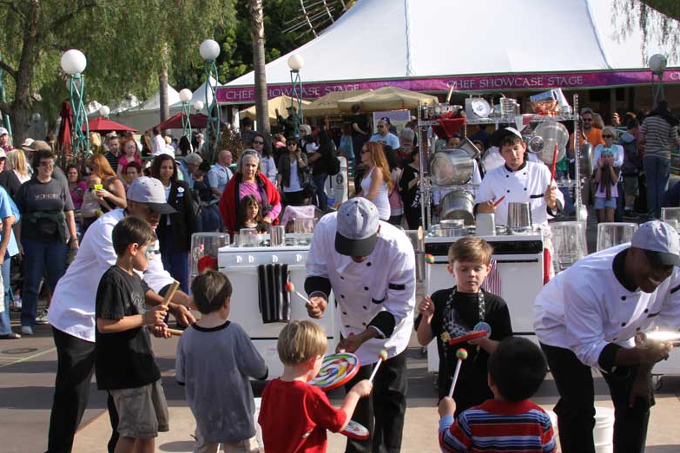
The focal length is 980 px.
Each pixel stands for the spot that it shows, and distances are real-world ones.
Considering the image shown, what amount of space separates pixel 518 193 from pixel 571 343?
3.45m

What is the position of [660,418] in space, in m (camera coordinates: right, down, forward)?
(2.24, 1.34, 6.85)

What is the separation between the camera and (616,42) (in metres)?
28.2

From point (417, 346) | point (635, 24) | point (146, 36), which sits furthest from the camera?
point (635, 24)

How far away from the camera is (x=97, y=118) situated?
37.6m

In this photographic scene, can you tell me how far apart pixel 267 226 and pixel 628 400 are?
16.5 feet

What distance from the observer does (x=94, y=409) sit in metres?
7.52

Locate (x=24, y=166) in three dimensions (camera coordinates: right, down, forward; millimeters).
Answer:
(-3642, -697, 11251)

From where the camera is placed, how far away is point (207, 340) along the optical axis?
5046 millimetres

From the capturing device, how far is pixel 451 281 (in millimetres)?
7480

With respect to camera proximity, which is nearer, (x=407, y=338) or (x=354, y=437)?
(x=354, y=437)

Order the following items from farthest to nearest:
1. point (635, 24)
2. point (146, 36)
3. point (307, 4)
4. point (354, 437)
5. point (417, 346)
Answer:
point (307, 4)
point (635, 24)
point (146, 36)
point (417, 346)
point (354, 437)

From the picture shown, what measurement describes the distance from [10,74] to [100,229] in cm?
1927

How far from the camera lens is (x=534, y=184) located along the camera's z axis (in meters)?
8.10

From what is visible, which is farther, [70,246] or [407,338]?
[70,246]

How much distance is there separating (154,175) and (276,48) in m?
49.8

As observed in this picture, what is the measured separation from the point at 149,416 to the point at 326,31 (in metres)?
26.3

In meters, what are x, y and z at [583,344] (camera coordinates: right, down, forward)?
(1.14, 0.55, 4.62)

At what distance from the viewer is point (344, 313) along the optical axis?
5.61 metres

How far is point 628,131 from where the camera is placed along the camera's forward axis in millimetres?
19442

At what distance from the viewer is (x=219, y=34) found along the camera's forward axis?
104 ft

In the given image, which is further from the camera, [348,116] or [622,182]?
[348,116]

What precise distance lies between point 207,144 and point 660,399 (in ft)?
51.1
